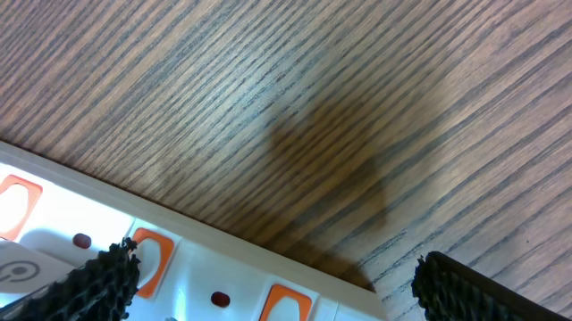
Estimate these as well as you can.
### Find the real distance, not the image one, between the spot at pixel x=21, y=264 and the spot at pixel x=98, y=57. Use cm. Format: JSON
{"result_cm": 8.0}

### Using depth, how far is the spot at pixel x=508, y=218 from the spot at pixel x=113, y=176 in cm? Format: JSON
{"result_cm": 16.3}

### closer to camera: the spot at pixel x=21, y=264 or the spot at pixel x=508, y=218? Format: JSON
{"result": "spot at pixel x=21, y=264"}

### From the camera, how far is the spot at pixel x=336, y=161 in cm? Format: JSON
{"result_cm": 11.5}

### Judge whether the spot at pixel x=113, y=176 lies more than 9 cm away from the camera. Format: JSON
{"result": true}

